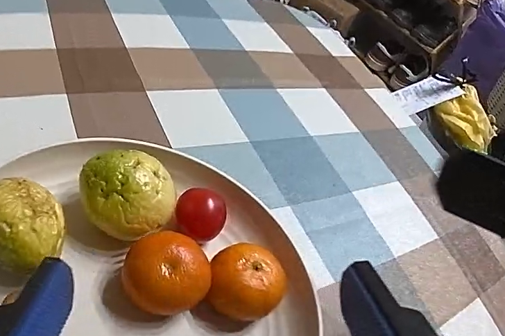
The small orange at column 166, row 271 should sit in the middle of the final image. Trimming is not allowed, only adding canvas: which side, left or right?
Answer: left
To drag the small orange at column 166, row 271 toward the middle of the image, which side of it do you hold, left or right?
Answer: right
